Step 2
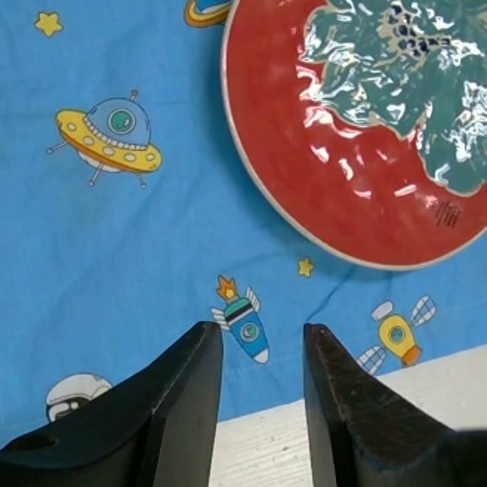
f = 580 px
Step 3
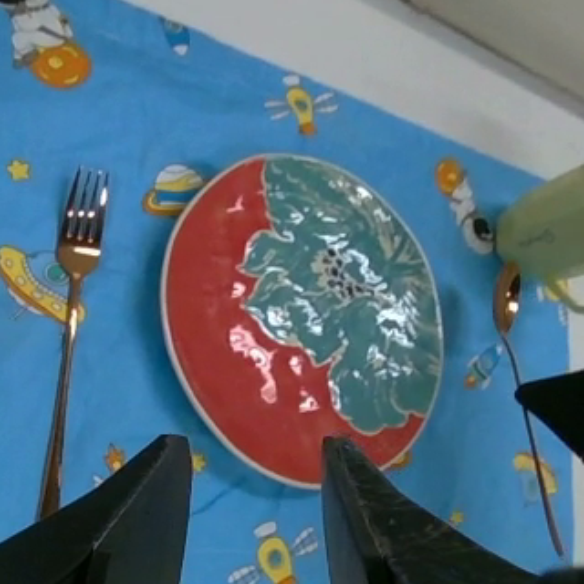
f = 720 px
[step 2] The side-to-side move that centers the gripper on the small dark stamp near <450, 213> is 11 cm to the right.
